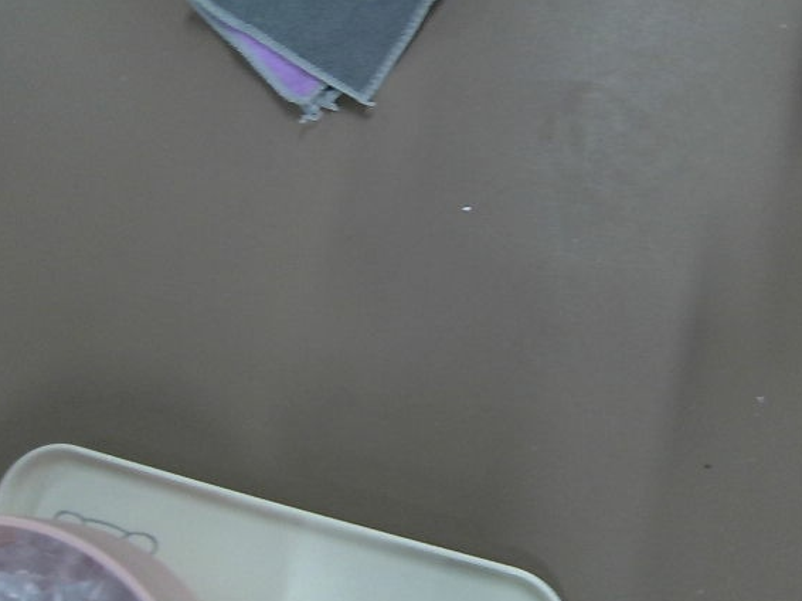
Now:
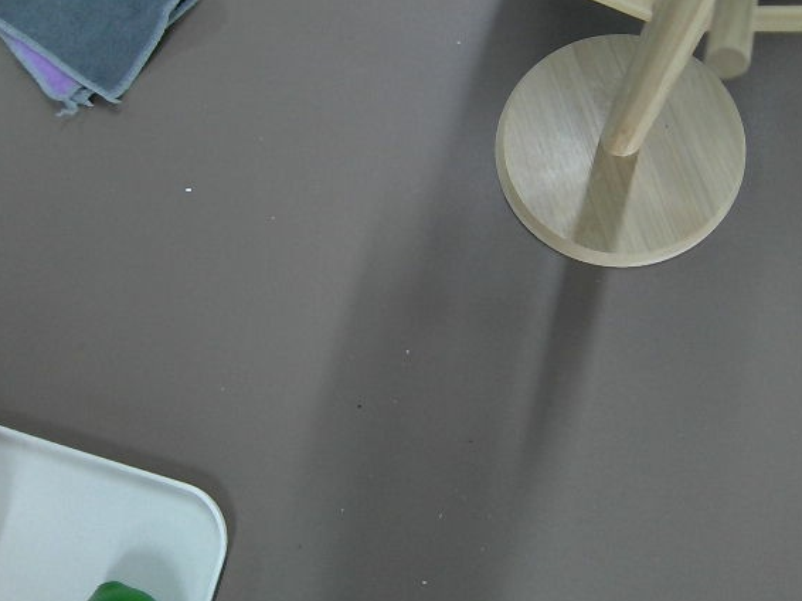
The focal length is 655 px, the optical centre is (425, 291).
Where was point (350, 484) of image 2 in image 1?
[707, 562]
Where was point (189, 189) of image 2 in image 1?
[467, 208]
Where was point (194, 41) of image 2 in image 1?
[453, 31]
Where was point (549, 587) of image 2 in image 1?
out of view
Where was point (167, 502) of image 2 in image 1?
[485, 587]
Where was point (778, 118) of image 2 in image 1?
out of view
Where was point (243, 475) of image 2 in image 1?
[572, 552]
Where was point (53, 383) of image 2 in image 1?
[323, 442]
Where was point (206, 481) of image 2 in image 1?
[526, 560]
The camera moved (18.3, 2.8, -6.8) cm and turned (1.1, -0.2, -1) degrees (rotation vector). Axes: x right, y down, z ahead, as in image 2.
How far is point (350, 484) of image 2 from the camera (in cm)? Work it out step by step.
Match in image 1: (707, 562)
Lens distortion: small
Without the rotation = (707, 562) rotated by (-1.1, 0.2, 1) degrees = (707, 582)
Shift in x = 707 - 350 = 357 px
Pixels from centre = 707 - 425 = 282 px
Depth = (focal length * move right - pixels from centre * move ahead) / shift = (655 * 18.3 - 282 * (-6.8)) / 357 = (11986.5 - (-1917.6)) / 357 = 13904.1 / 357 = 38.9 cm
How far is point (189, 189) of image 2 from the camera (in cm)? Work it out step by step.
Match in image 1: (467, 208)
Lens distortion: small
Without the rotation = (467, 208) rotated by (-1.1, 0.2, 1) degrees = (471, 221)
Shift in x = 471 - 189 = 282 px
Pixels from centre = 471 - 425 = 46 px
Depth = (focal length * move right - pixels from centre * move ahead) / shift = (655 * 18.3 - 46 * (-6.8)) / 282 = (11986.5 - (-312.8)) / 282 = 12299.3 / 282 = 43.6 cm
